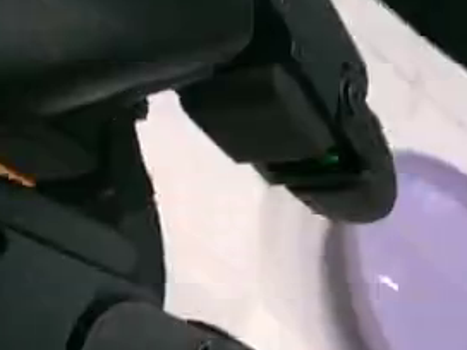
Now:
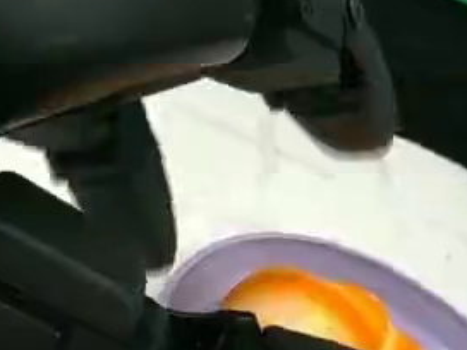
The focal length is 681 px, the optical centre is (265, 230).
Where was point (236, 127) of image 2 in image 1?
[395, 63]
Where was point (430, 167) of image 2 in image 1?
out of view
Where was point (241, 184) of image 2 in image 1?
[397, 110]
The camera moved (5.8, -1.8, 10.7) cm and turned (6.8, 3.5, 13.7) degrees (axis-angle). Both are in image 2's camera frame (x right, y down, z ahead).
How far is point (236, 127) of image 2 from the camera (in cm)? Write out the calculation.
Match in image 1: (395, 63)
Lens distortion: small
Corrected for the turn = (395, 63) rotated by (-6.8, -3.5, -13.7) degrees = (318, 127)
Disparity in x = 318 - 236 = 82 px
Pixels from centre = 318 - 265 = 53 px
Depth = (focal length * move right - pixels from centre * move ahead) / disparity = (681 * 5.8 - 53 * 10.7) / 82 = (3949.8 - 567.1) / 82 = 3382.7 / 82 = 41.3 cm
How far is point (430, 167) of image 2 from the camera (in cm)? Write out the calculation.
Match in image 1: out of view, so can't triangulate
Depth ≈ 53.7 cm
